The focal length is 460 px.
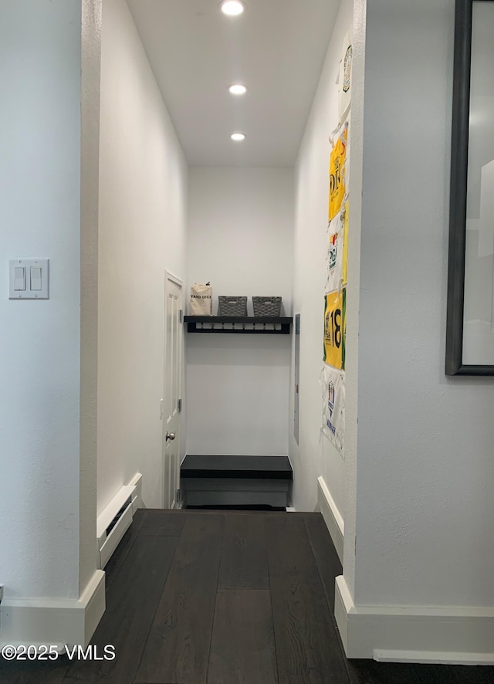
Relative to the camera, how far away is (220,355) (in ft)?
15.2

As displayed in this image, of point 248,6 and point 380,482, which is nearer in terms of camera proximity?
point 380,482

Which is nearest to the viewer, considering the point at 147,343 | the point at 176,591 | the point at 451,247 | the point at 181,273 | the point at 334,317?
the point at 451,247

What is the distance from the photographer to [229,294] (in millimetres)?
4680

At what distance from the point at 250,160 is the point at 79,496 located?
382 centimetres

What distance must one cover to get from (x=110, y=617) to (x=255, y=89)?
3045mm

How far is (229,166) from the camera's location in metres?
4.61

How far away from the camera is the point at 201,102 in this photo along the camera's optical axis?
3.28 m

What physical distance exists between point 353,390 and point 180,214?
3.14 meters

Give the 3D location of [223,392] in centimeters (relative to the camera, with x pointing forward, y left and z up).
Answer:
(466, 24, -51)

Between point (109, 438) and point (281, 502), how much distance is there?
2.77 m

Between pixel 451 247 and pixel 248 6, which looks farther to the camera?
pixel 248 6

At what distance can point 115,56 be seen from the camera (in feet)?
6.82

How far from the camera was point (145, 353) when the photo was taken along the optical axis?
8.89 feet

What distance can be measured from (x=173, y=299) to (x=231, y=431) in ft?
5.24

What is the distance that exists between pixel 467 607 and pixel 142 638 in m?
0.94

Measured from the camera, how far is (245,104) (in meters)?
3.29

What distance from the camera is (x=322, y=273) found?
265 centimetres

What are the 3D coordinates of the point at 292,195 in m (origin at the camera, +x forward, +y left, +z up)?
(4.64, -0.45, 1.46)

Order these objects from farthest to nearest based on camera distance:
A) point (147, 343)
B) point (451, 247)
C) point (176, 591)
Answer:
point (147, 343) → point (176, 591) → point (451, 247)

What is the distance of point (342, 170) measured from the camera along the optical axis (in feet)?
6.70

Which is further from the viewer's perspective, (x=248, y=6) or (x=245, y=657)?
(x=248, y=6)

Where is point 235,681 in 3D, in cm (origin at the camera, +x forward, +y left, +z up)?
(121, 3, -88)
